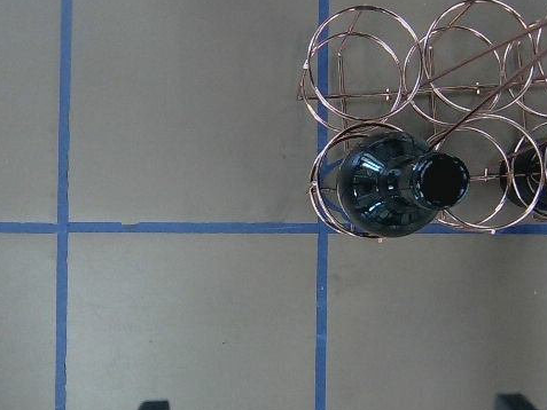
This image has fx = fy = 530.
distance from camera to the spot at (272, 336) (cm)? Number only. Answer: 50.4
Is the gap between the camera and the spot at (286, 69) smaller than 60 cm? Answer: yes
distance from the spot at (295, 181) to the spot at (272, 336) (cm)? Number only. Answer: 14.9
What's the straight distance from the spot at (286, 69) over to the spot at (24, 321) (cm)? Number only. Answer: 34.2
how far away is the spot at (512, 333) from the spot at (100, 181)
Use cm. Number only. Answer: 42.1
